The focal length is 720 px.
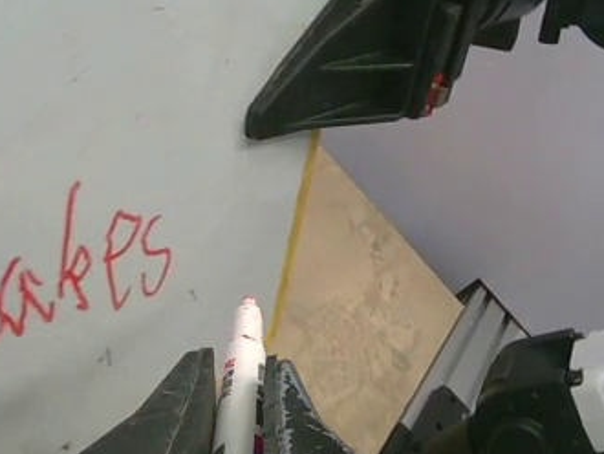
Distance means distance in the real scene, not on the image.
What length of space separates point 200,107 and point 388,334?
416 millimetres

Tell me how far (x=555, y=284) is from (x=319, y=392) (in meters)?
0.34

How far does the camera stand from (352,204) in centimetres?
72.0

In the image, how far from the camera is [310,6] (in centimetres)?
27.3

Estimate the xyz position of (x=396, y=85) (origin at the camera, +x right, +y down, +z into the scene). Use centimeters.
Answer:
(4.0, -6.1, 31.0)

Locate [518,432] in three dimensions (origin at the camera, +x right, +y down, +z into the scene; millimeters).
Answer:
(132, 125, 432)

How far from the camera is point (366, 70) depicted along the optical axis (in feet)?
0.96

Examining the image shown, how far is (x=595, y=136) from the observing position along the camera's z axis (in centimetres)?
67.5

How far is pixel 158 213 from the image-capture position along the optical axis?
253mm

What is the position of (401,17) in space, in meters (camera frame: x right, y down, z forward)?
(0.041, -0.085, 0.296)

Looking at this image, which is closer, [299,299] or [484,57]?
[299,299]

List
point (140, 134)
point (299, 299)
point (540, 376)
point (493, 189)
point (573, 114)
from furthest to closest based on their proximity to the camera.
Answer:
point (493, 189)
point (573, 114)
point (299, 299)
point (540, 376)
point (140, 134)

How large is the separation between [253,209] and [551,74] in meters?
0.47

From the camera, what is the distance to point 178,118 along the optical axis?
24.0cm

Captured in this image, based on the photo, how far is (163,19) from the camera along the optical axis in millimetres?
216

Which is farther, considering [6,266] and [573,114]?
[573,114]

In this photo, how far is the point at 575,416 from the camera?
0.42 metres

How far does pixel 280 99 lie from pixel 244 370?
15.1cm

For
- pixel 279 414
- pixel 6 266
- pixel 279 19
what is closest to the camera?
pixel 279 414

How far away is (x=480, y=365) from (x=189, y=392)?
24.17 inches

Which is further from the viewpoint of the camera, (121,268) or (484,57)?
(484,57)

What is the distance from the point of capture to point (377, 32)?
292mm

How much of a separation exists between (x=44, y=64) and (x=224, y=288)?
0.467 ft
